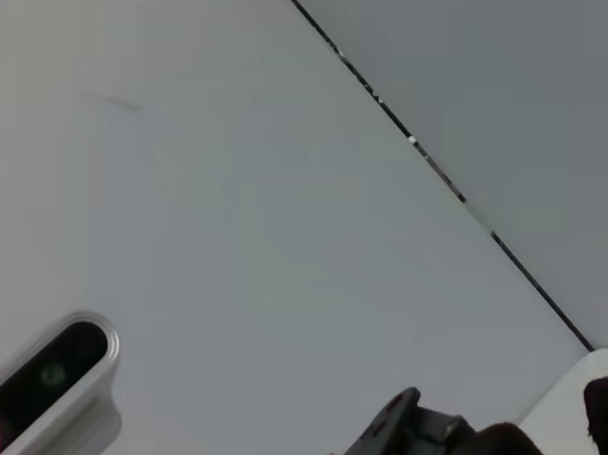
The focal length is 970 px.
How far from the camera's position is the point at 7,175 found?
0.774 meters

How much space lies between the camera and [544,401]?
32.81 inches

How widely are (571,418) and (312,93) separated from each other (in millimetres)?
343

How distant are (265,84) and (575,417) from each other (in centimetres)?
37.2

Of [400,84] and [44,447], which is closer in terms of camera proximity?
[44,447]

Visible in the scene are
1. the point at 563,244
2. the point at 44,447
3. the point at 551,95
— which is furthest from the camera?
the point at 563,244

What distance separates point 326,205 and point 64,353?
494mm

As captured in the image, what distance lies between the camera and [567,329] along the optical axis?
0.861 m

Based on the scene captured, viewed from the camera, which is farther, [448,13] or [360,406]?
[360,406]

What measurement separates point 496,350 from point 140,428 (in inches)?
12.11

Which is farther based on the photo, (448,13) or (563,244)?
(563,244)

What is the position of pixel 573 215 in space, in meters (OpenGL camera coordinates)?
(0.203, 0.009, -0.723)

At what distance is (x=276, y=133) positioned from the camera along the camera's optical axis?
2.693 feet

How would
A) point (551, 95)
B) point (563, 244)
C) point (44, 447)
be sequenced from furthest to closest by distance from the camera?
point (563, 244)
point (551, 95)
point (44, 447)

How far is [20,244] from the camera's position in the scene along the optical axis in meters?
0.773

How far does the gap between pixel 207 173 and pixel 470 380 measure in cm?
28.8

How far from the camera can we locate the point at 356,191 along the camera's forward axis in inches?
32.80

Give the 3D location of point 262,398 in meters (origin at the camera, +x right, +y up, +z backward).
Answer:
(-0.034, -0.139, -0.806)

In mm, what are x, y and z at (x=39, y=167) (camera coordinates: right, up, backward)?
(-206, 48, -779)

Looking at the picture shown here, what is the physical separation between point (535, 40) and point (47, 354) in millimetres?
389

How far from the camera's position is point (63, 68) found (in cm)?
78.7

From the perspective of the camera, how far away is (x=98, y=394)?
34.9 cm

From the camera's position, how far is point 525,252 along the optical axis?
2.720 feet
